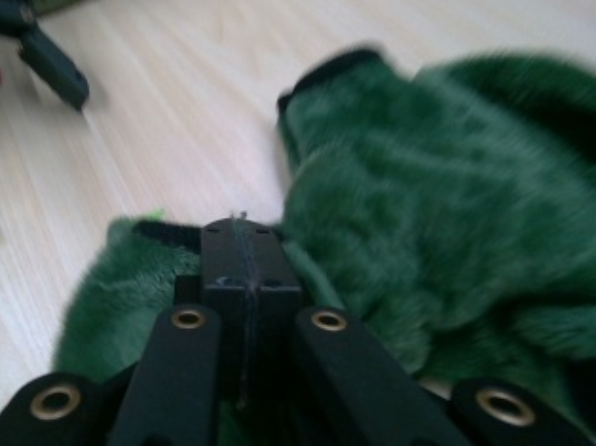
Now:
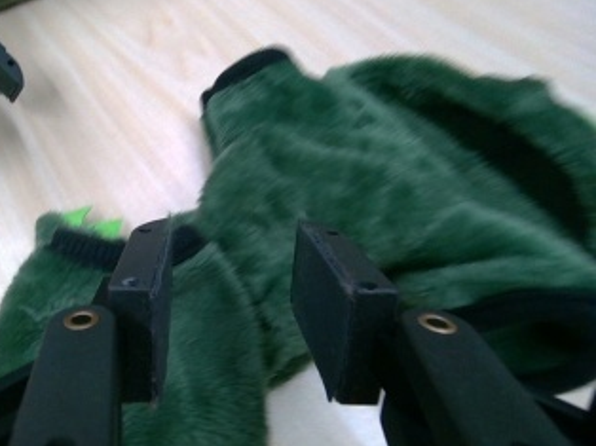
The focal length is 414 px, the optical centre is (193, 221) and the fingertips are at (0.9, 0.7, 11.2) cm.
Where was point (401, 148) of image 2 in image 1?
[520, 161]
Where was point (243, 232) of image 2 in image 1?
[339, 240]
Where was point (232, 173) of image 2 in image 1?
[323, 177]
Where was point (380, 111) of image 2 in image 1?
[490, 116]
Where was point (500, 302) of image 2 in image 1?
out of view
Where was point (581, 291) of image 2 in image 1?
out of view
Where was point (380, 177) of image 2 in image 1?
[508, 193]
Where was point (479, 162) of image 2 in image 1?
out of view
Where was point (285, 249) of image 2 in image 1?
[388, 263]
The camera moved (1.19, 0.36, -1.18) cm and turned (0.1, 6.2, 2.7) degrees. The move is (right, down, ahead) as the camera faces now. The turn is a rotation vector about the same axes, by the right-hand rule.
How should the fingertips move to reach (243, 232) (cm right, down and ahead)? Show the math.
Same point in image 1: (339, 240)
Lens distortion: small
Corrected for the turn = (339, 240) rotated by (-0.1, -6.2, -2.7) degrees = (291, 234)
Parallax in x = 291 − 243 = 48 px
Pixels from centre = 291 − 193 = 98 px
Depth = (focal length × move right − pixels from centre × move ahead) / parallax = (414 × 1.19 − 98 × (-1.18)) / 48 = (492.66 − (-115.64)) / 48 = 608.3 / 48 = 12.7 cm
Right of the camera = (x − centre x) × depth / focal length = (243 − 193) × 12.7 / 414 = 1.5 cm
Down from the camera = (y − centre y) × depth / focal length = (232 − 221) × 12.7 / 414 = 0.3 cm
Offset = (right, down, depth) − fingertips = (1.5, 0.3, 12.7) − (0.9, 0.7, 11.2) = (0.6, -0.4, 1.5) cm
Between the fingers? maybe
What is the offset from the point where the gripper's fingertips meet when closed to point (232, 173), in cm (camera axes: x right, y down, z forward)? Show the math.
Same point in image 1: (323, 177)
Lens distortion: small
Corrected for the turn = (323, 177) rotated by (-0.1, -6.2, -2.7) degrees = (273, 174)
Parallax in x = 273 − 232 = 41 px
Pixels from centre = 273 − 193 = 80 px
Depth = (focal length × move right − pixels from centre × move ahead) / parallax = (414 × 1.19 − 80 × (-1.18)) / 41 = (492.66 − (-94.4)) / 41 = 587.06 / 41 = 14.3 cm
Right of the camera = (x − centre x) × depth / focal length = (232 − 193) × 14.3 / 414 = 1.3 cm
Down from the camera = (y − centre y) × depth / focal length = (173 − 221) × 14.3 / 414 = -1.7 cm
Offset = (right, down, depth) − fingertips = (1.3, -1.7, 14.3) − (0.9, 0.7, 11.2) = (0.4, -2.4, 3.1) cm
Between the fingers? no
